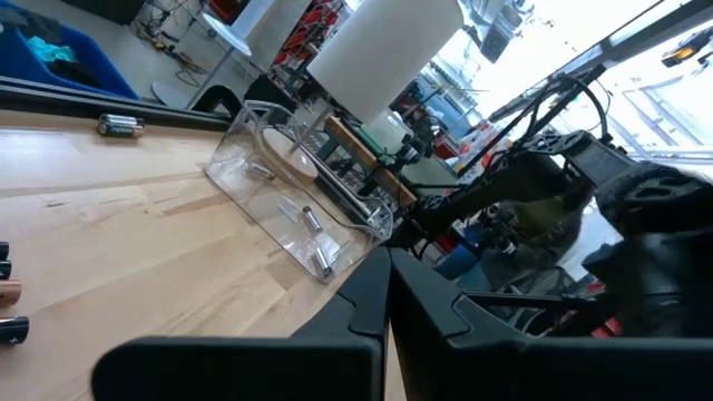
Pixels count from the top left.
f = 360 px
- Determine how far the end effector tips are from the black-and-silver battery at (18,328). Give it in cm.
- 21.6 cm.
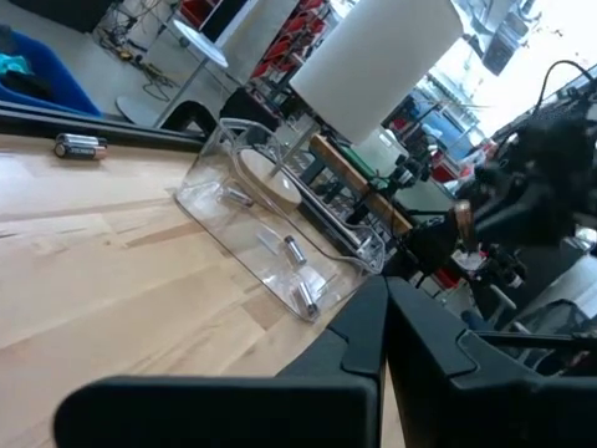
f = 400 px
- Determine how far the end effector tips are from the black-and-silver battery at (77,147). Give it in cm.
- 39.8 cm.
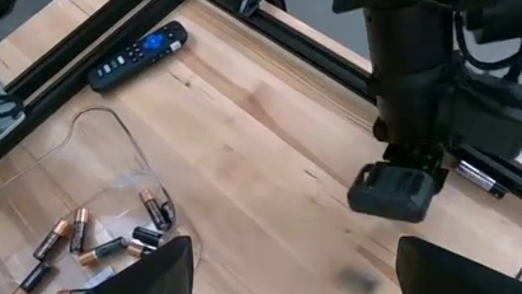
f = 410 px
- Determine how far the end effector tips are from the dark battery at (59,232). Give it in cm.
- 41.5 cm.
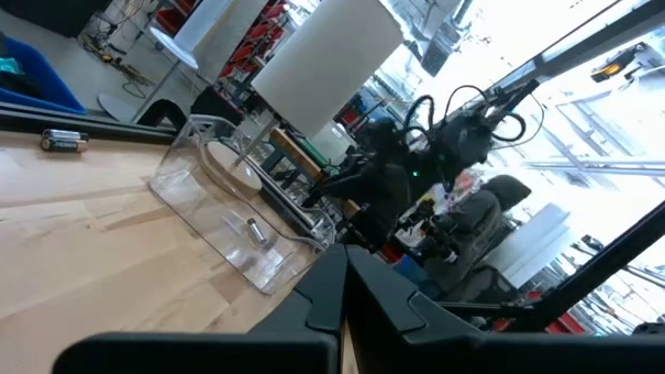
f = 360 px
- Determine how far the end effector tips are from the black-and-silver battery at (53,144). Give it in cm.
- 39.8 cm.
